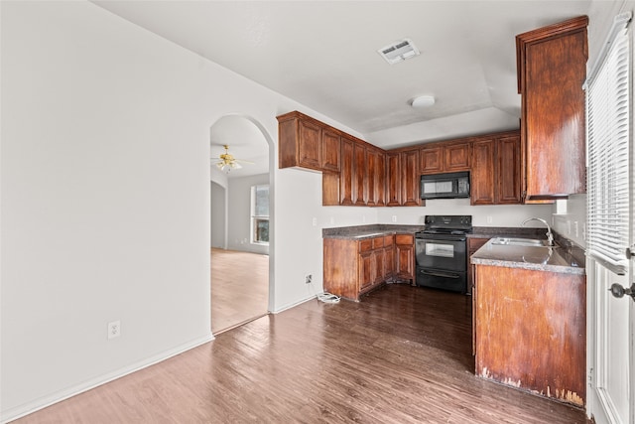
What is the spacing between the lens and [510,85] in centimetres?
312

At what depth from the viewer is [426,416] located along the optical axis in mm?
1673

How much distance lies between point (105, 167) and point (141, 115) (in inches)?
19.4

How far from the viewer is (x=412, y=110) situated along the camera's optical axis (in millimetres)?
4004

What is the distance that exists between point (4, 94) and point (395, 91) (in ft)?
11.0

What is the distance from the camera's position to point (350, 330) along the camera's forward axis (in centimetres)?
287

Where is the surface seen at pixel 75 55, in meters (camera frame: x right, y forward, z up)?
(-1.63, 1.90, 1.06)

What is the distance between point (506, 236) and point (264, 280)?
12.6ft

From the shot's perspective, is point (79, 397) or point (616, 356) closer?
point (616, 356)

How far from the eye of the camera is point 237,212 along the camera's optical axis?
8.70m

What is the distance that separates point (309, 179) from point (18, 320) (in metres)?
2.97

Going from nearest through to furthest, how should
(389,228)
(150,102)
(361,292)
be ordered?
(150,102) < (361,292) < (389,228)

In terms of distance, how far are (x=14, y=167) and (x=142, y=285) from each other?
3.57 ft

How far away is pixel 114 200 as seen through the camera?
2.06m

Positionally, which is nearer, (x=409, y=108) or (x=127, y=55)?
(x=127, y=55)

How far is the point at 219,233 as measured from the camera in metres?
9.16

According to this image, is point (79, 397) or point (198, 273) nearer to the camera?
point (79, 397)

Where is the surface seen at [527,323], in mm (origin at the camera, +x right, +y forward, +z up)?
(1411, 1896, -747)

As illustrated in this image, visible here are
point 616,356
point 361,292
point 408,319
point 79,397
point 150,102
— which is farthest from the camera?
point 361,292

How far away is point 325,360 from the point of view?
89.7 inches

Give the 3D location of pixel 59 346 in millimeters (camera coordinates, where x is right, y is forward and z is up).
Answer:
(-1666, 1818, -864)

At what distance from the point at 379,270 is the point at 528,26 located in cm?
323

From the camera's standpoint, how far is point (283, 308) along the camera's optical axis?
342cm
